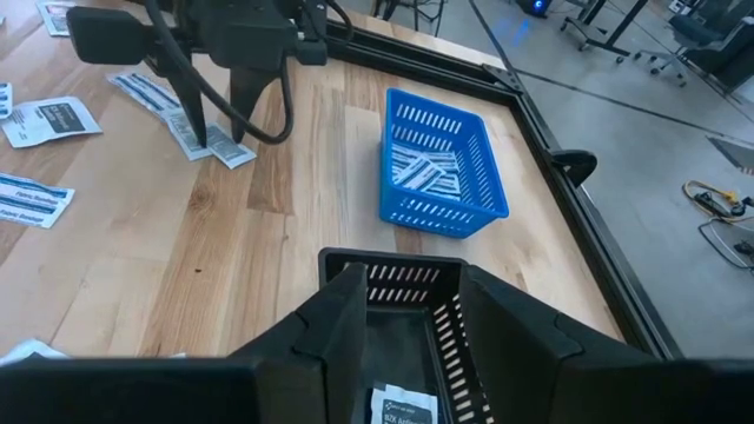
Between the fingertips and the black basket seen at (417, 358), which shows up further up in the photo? The fingertips
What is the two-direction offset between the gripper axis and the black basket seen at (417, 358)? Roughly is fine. Right by 2 cm, down by 14 cm
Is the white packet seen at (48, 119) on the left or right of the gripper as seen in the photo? Left
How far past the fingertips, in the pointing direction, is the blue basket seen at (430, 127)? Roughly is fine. Approximately 34 cm
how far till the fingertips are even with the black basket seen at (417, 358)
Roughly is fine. Approximately 13 cm
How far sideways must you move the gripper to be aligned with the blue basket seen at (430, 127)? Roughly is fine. Right by 5 cm
